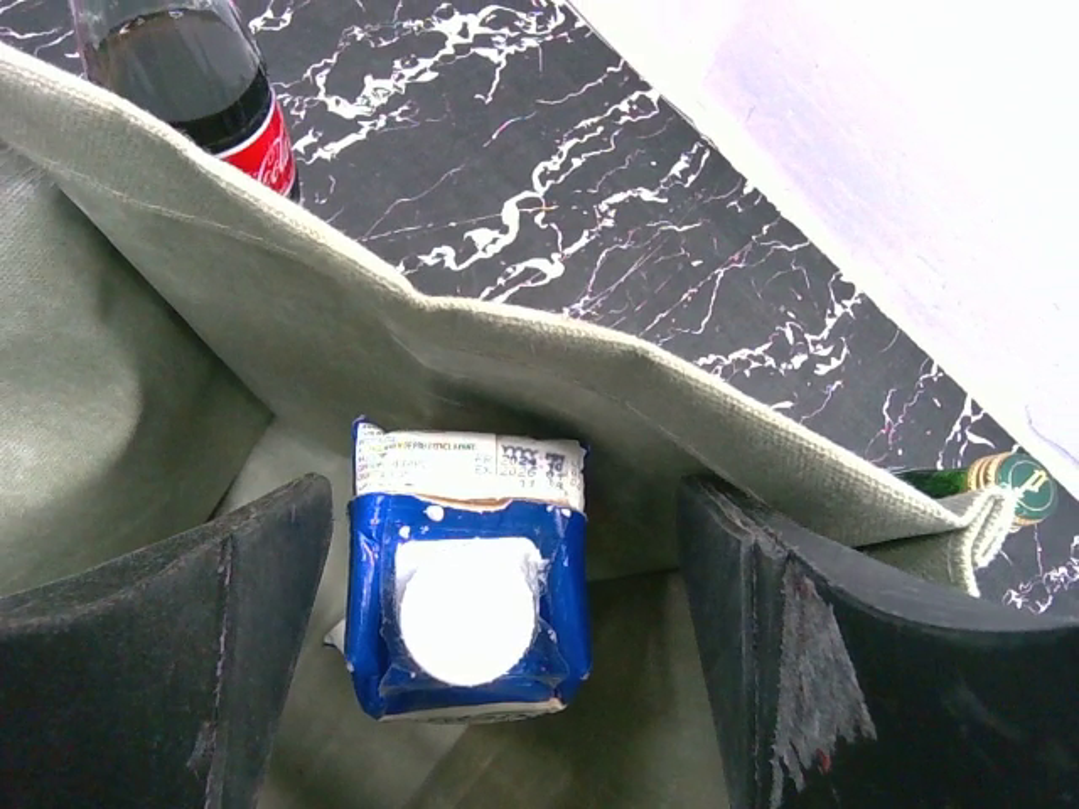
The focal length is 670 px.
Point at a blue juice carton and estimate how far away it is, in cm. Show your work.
Location: (466, 616)
Endpoints: (352, 568), (584, 578)
Apparent span = √((584 - 352)² + (578 - 568)²) = 232 px
True span ≈ 5.3 cm
Depth = focal length · true span / apparent span = 670 · 5.3 / 232 = 15.3 cm
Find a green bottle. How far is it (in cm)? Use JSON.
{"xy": [1014, 471], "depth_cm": 24.4}
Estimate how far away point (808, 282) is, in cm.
48.8
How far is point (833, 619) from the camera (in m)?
0.074
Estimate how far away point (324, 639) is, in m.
0.348
